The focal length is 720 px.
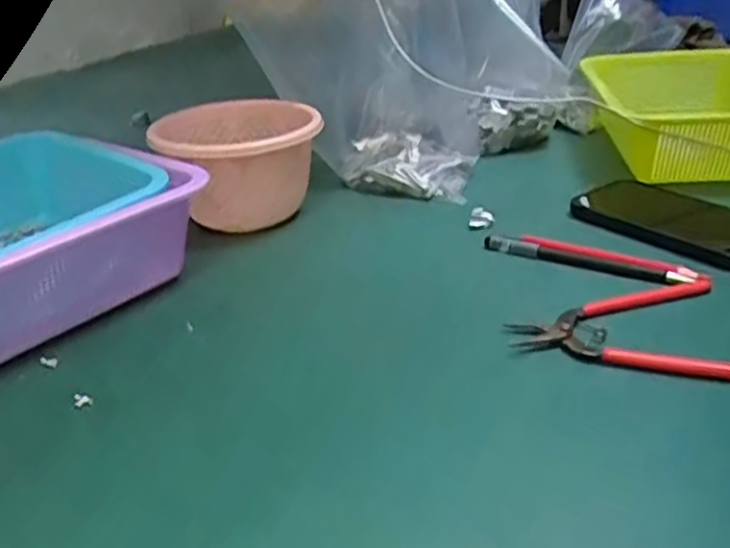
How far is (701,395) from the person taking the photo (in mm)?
414

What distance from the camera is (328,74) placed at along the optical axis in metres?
0.74

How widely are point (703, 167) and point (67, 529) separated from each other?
0.62 m

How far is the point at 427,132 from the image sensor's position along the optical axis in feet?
2.64

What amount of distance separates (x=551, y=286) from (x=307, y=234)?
0.20 m

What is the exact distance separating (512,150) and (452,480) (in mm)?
428

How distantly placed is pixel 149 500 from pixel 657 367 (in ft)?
0.95

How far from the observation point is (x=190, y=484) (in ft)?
1.19

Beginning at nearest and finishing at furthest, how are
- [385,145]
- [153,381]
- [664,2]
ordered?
[153,381] → [385,145] → [664,2]

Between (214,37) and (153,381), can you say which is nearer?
(153,381)

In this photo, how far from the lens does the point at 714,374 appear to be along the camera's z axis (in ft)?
1.35

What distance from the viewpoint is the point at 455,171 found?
711 mm

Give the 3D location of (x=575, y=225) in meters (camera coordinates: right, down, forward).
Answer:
(0.185, -0.043, 0.634)

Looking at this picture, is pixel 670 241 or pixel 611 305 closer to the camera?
pixel 611 305

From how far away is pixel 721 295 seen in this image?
487mm

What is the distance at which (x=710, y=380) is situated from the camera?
1.351 ft

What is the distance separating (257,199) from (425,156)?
190 mm

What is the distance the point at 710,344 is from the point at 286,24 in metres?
0.46

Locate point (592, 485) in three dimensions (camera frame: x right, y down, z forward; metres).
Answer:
(0.144, 0.134, 0.459)

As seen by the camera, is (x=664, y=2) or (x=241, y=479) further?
(x=664, y=2)

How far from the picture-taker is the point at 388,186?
2.300 ft

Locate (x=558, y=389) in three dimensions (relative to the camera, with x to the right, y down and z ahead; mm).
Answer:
(119, 71, 443)

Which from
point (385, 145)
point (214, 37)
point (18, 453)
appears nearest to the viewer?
point (18, 453)
